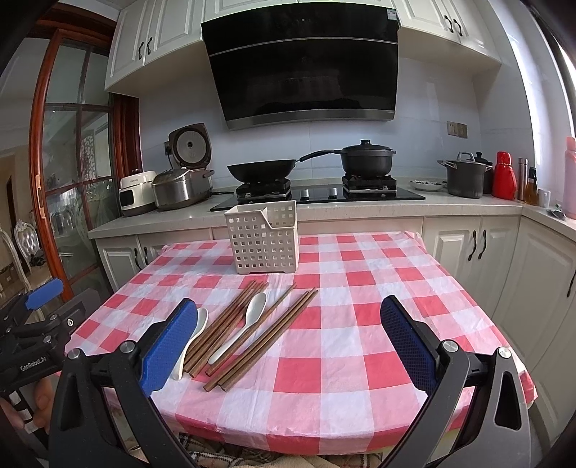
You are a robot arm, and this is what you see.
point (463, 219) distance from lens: 0.643 m
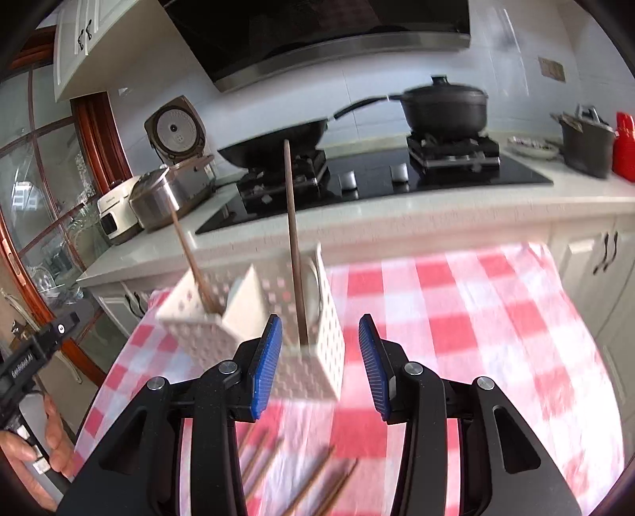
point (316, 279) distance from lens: 0.206 m
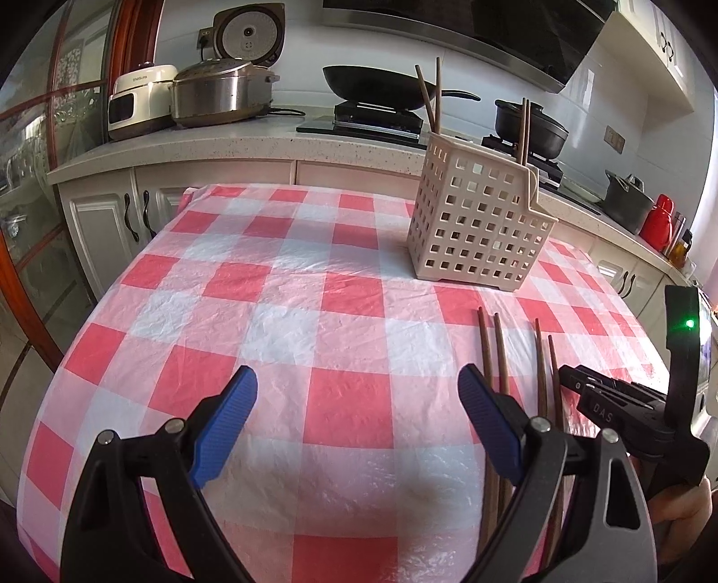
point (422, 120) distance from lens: 0.561 m
